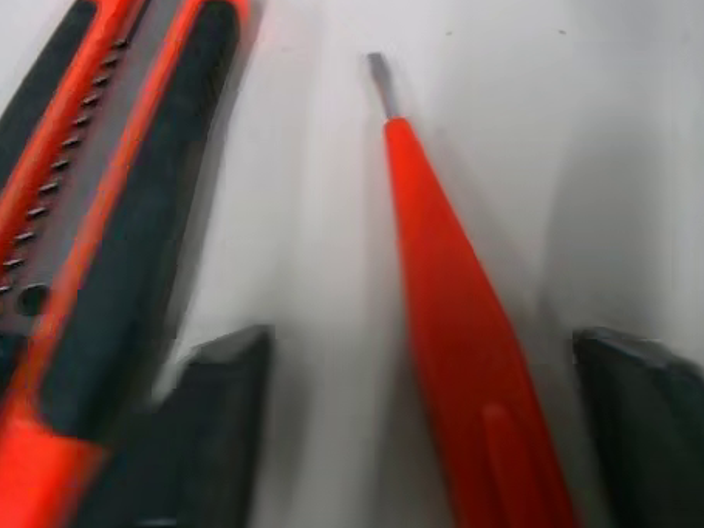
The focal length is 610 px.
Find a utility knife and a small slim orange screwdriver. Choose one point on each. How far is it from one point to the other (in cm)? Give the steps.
Utility knife: pixel (51, 299), depth ≈ 9.0 cm
Small slim orange screwdriver: pixel (475, 392), depth ≈ 9.6 cm
Gap across the image ≈ 6.5 cm
Depth gap = 9.6 - 9.0 = 0.6 cm
Straight-line distance = sqrt(gap across the image^2 + depth gap^2) = sqrt(6.5^2 + 0.6^2) = 6.5 cm
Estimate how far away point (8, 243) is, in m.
0.10
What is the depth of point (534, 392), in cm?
9.9
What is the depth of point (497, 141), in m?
0.12
